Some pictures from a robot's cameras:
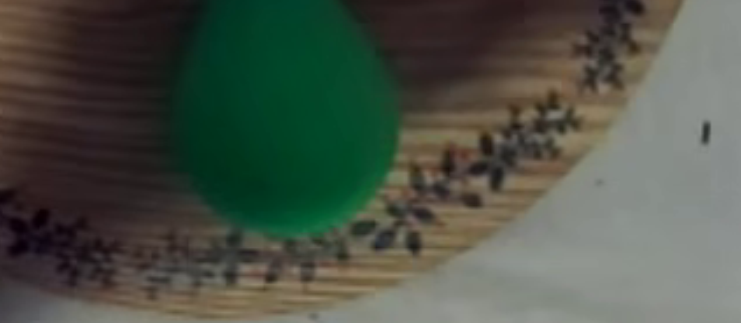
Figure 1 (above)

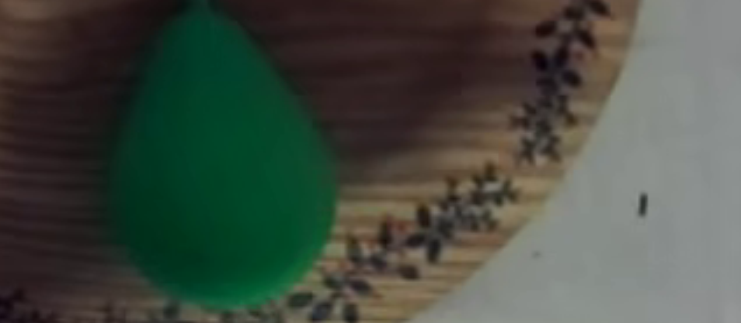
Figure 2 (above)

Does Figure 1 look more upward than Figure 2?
no
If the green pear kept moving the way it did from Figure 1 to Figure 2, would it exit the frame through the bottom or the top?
the bottom
